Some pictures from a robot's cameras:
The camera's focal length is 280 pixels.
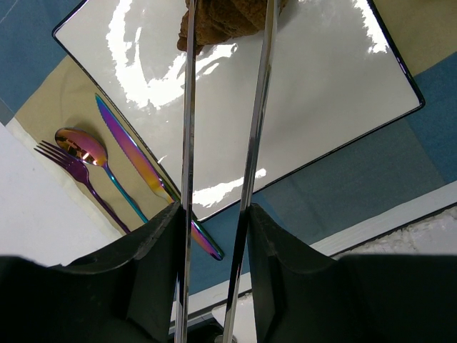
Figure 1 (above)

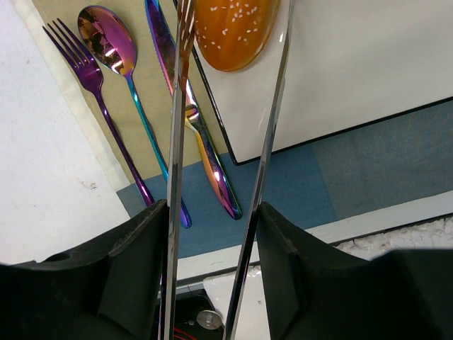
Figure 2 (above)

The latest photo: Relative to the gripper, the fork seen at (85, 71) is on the left.
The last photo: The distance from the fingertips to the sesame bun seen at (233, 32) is 10.5 centimetres.
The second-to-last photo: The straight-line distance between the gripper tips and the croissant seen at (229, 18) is 11.9 centimetres.
